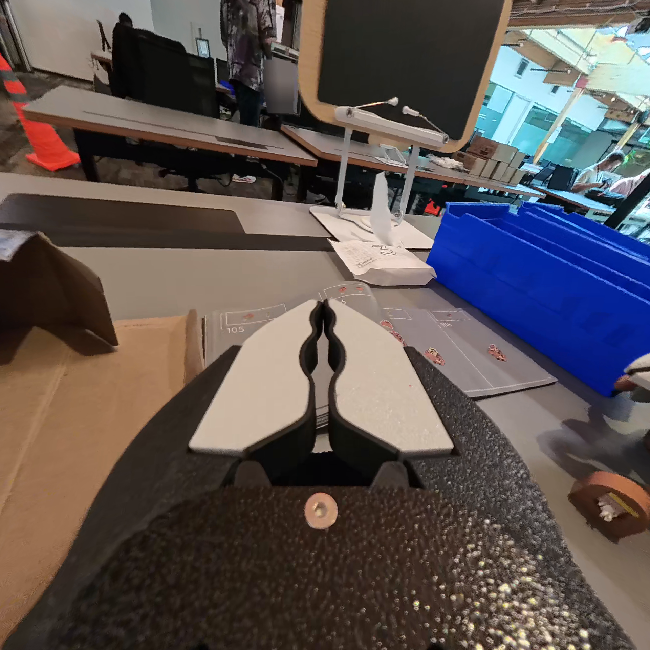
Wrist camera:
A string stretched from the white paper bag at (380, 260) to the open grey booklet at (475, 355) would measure 16.3 cm.
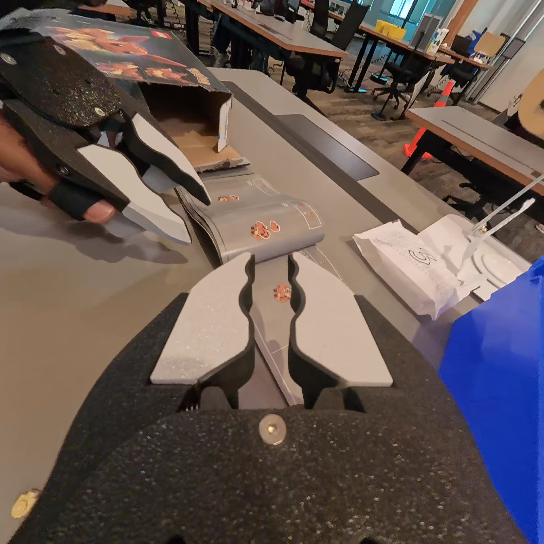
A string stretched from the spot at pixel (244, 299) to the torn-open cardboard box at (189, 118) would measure 44.8 cm.
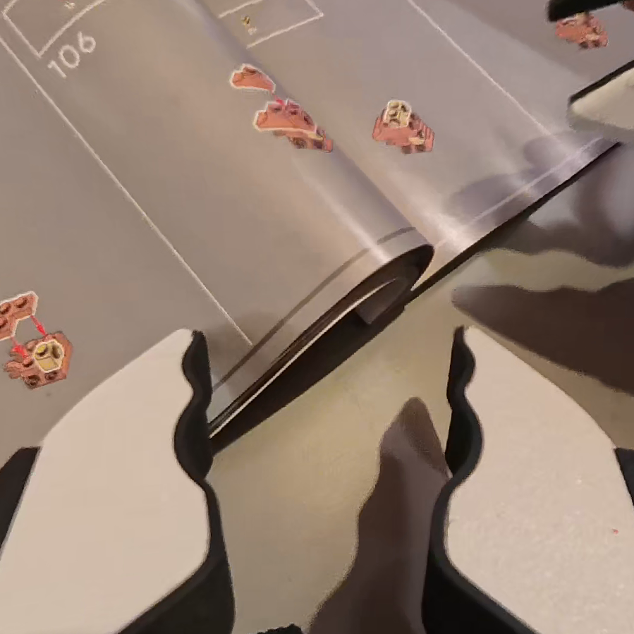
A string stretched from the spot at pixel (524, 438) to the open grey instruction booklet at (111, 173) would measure 12.0 cm.
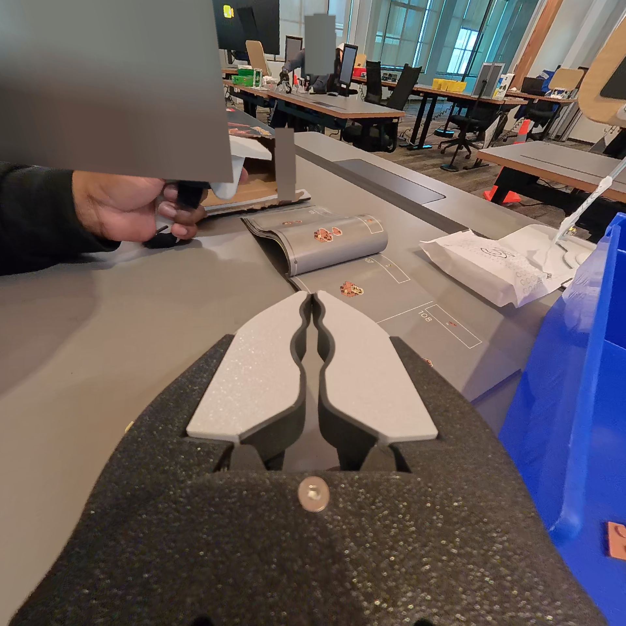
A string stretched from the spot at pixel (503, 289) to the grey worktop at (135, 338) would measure 34.0 cm.
